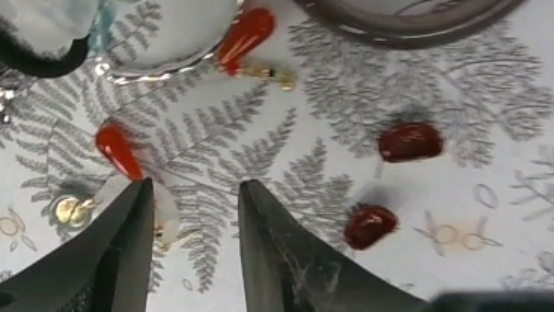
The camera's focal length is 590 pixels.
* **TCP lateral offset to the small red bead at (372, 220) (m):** 0.05 to the right
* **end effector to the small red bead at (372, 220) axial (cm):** 1
